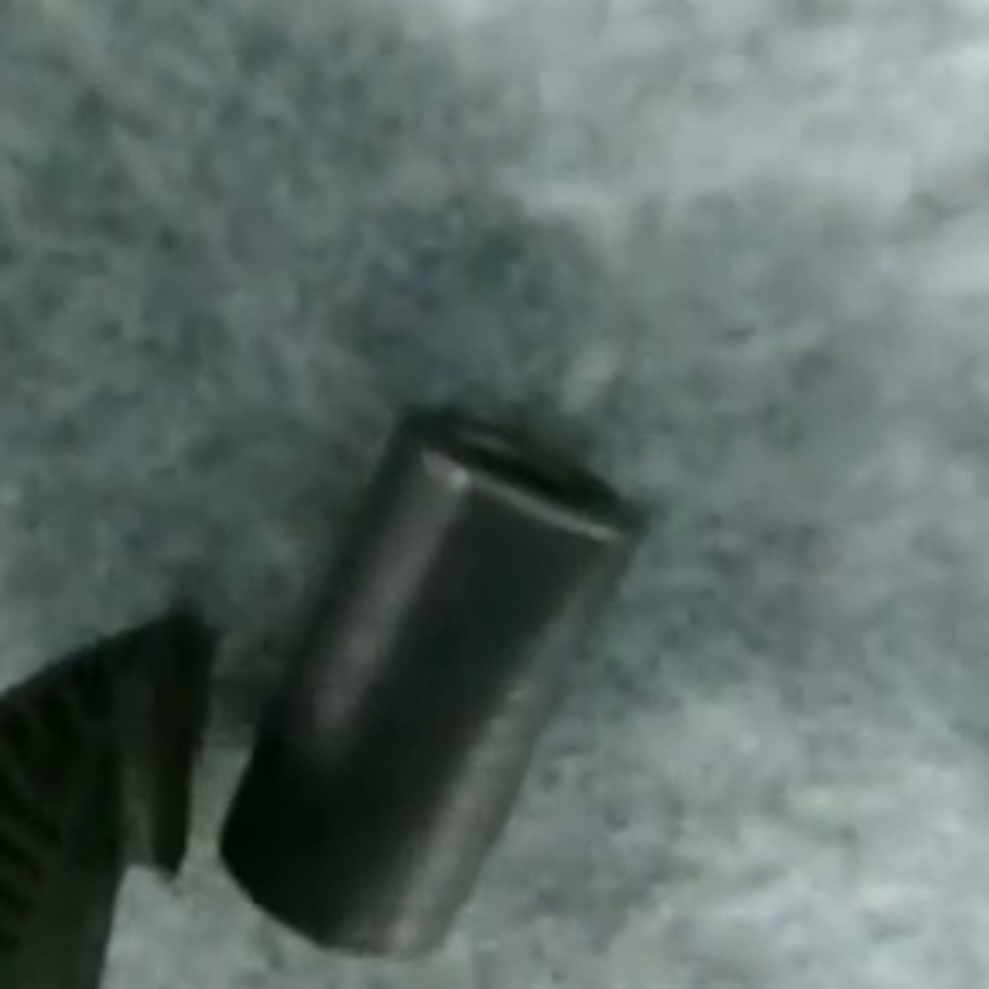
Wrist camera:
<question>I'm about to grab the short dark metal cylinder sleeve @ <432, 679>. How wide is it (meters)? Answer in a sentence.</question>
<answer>The real width of the short dark metal cylinder sleeve @ <432, 679> is roughly 0.018 m.</answer>
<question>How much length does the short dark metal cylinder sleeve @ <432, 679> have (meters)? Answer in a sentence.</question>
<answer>At full length, the short dark metal cylinder sleeve @ <432, 679> measures close to 0.037 m.</answer>
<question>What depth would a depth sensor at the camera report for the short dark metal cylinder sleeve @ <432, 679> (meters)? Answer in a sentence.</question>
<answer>The depth of the short dark metal cylinder sleeve @ <432, 679> is 0.103 m.</answer>
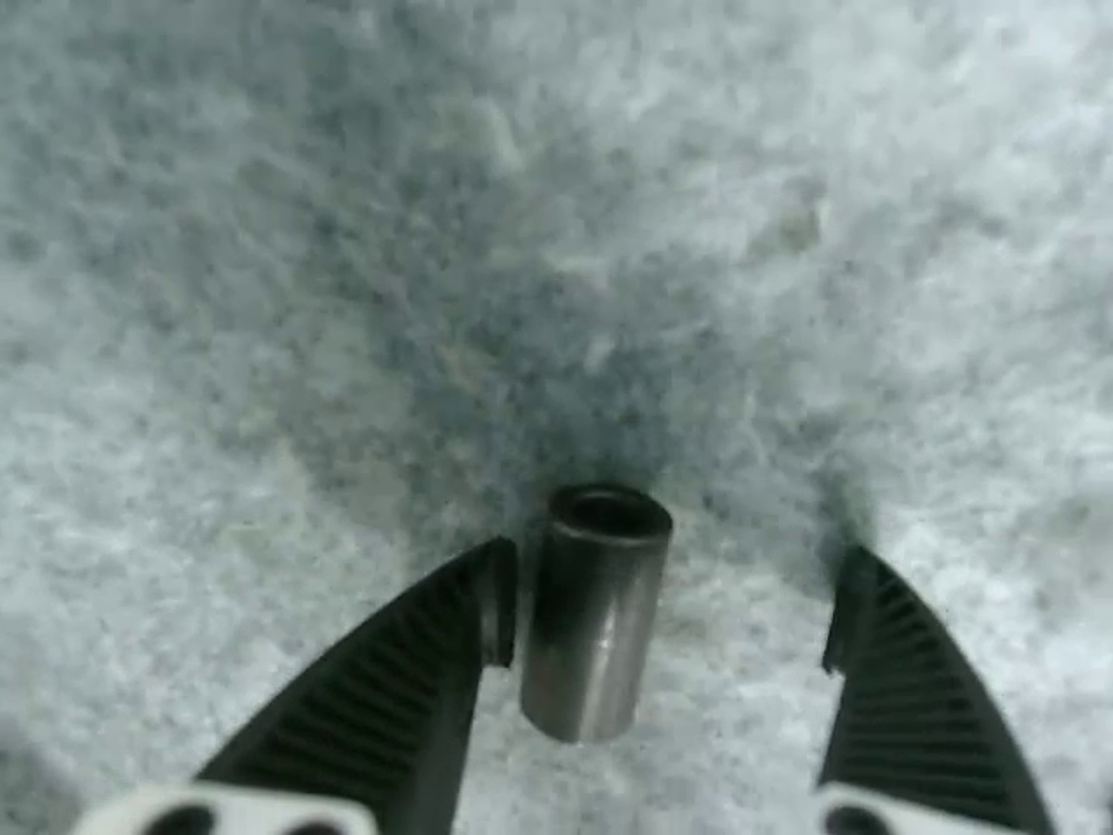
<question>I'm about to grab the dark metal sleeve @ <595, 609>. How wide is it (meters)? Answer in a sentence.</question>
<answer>The real width of the dark metal sleeve @ <595, 609> is roughly 0.018 m.</answer>
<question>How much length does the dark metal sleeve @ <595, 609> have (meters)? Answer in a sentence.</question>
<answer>At full length, the dark metal sleeve @ <595, 609> measures close to 0.040 m.</answer>
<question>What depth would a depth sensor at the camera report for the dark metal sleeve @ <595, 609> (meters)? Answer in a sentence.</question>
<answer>The depth of the dark metal sleeve @ <595, 609> is 0.113 m.</answer>
